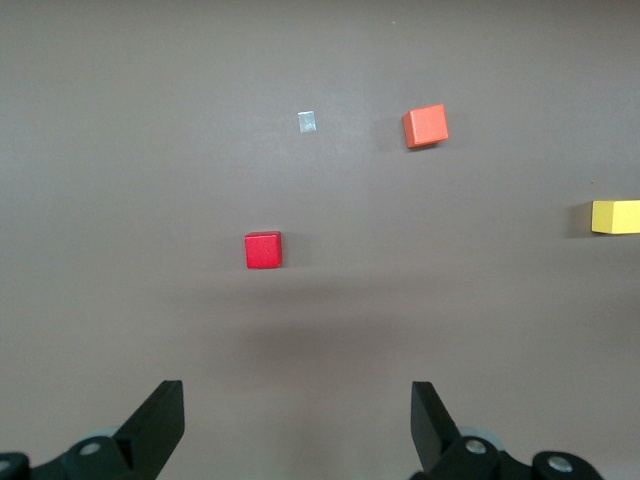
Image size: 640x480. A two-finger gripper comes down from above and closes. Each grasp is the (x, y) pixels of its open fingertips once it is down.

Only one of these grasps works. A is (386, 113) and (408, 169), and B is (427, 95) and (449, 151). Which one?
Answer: B

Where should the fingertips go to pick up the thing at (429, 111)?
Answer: [[396, 132], [450, 128]]

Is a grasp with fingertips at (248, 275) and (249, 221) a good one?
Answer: Yes

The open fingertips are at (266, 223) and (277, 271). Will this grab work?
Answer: Yes

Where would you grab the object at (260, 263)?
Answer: [[242, 249], [287, 247]]

